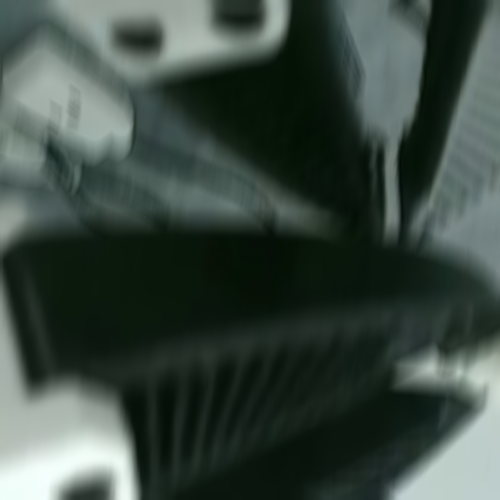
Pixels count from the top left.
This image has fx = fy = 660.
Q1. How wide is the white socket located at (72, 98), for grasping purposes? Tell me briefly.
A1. Probably around 3.4 centimetres.

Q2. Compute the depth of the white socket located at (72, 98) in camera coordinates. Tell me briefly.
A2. Approximately 28.7 centimetres.

